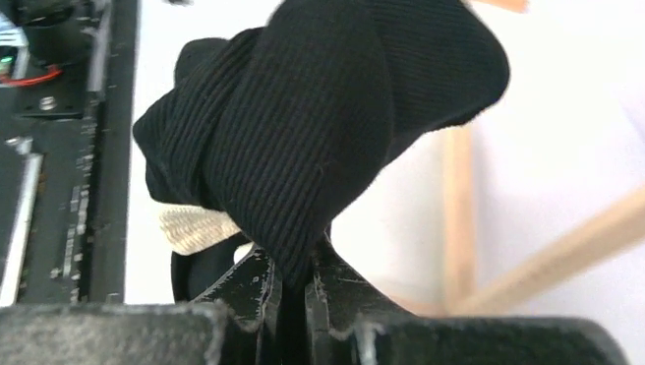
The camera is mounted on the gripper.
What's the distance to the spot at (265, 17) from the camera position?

61.4cm

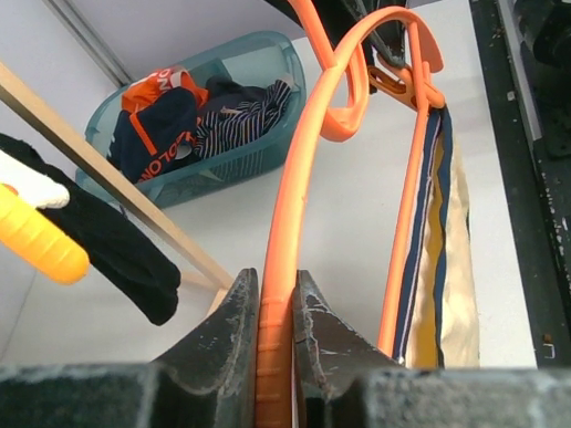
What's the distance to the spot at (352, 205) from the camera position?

60.9cm

